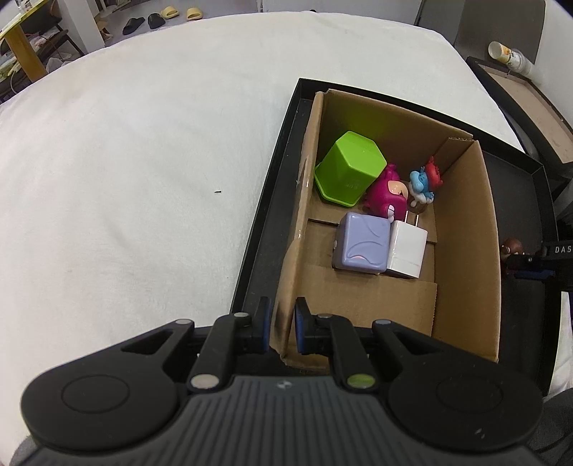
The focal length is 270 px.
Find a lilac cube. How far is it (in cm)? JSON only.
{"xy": [361, 242], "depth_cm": 20.1}
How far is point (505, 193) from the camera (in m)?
0.280
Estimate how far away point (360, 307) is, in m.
0.220
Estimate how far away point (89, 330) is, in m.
0.213
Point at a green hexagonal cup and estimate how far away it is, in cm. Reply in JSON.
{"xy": [349, 168], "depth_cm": 20.6}
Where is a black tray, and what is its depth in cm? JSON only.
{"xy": [265, 200], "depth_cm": 25.1}
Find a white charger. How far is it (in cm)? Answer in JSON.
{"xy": [408, 250], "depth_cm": 22.0}
